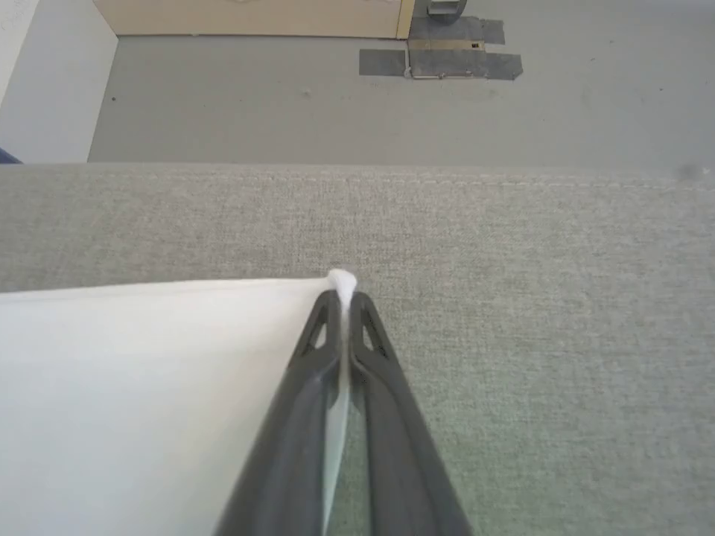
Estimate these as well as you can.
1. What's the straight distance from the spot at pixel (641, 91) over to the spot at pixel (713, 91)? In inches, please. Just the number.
4.9
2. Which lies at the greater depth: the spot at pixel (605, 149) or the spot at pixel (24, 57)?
spot at pixel (605, 149)
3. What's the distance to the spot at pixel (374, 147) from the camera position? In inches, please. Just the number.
21.6
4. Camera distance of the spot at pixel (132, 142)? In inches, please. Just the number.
21.2
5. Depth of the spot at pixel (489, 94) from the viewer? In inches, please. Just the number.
22.9
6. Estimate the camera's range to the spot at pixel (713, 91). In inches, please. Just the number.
23.7
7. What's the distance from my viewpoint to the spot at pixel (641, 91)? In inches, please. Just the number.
23.5
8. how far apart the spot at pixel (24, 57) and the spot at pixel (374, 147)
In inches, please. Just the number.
18.2
